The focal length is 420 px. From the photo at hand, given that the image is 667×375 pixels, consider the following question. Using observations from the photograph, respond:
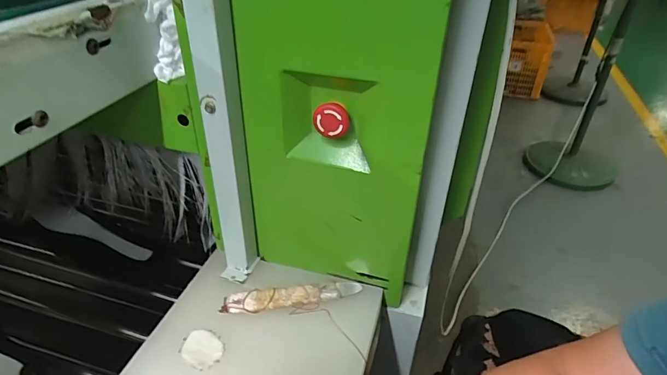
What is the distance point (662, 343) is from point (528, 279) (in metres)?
1.391

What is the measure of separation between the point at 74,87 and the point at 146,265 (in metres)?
0.341

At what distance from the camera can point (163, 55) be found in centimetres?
44.4

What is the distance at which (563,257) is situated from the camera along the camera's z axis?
5.393ft

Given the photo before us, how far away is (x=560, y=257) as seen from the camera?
5.390 ft

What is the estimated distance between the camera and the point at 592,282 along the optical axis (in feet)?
5.154

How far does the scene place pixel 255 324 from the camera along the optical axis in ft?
1.563

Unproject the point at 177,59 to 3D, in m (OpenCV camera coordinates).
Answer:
(-0.165, -0.135, 0.449)

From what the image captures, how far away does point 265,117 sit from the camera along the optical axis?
43.8 cm

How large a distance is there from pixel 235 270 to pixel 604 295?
4.939ft

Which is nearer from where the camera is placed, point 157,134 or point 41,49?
point 41,49

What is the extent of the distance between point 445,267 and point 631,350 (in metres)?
0.910

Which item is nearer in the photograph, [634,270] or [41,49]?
[41,49]

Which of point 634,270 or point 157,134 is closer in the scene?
point 157,134

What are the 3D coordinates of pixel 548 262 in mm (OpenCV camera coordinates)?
(822, 287, 1620)

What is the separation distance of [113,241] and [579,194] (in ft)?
6.455

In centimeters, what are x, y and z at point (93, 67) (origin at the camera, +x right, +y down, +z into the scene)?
(-21.2, -10.6, 37.4)

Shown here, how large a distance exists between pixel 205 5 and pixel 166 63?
0.371 ft

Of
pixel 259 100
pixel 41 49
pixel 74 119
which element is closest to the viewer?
pixel 41 49

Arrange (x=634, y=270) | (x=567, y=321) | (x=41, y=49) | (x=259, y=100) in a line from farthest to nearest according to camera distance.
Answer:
1. (x=634, y=270)
2. (x=567, y=321)
3. (x=259, y=100)
4. (x=41, y=49)

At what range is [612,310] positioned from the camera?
1.467 metres

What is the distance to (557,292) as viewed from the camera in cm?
153.2

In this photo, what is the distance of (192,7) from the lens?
366mm
